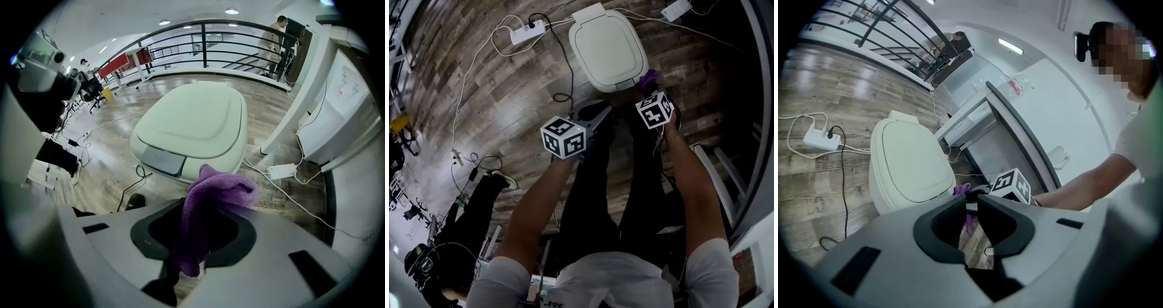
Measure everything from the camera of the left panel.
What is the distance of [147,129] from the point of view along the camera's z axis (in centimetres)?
14.1

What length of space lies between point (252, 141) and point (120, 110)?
5.664 feet

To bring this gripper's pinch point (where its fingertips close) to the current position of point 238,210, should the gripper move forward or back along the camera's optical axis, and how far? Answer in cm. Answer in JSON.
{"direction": "back", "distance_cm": 3.3}

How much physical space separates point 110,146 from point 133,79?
7.766 ft

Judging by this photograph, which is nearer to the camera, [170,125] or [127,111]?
[170,125]

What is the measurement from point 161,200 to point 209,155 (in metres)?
0.476

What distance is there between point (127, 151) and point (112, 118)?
876 millimetres

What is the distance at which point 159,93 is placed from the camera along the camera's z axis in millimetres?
1133

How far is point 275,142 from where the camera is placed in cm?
41.4

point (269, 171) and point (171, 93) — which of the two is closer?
point (171, 93)

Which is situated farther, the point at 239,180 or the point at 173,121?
the point at 173,121

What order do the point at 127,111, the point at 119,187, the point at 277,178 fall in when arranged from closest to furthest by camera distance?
the point at 277,178 → the point at 119,187 → the point at 127,111

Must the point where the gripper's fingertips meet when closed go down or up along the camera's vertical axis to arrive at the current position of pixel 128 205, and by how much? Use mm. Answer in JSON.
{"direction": "down", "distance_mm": 223}

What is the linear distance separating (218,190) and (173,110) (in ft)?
0.505

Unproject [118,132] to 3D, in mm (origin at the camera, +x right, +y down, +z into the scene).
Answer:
(-830, -244, 807)

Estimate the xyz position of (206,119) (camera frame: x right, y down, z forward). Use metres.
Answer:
(0.020, -0.057, 0.138)

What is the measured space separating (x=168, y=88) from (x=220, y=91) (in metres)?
1.396

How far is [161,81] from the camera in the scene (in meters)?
1.426

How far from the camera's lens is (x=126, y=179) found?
0.537 meters

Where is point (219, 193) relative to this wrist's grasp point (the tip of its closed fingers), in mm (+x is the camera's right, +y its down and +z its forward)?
(37, -7, -6)

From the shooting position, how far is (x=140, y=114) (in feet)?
2.955

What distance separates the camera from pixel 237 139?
0.396 ft

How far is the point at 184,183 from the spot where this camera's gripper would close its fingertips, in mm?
20

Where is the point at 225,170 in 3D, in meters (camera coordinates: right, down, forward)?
(0.038, 0.019, 0.106)

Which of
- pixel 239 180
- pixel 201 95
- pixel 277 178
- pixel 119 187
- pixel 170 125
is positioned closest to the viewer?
pixel 239 180

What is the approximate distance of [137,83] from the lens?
1.646 m

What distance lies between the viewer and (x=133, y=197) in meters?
0.438
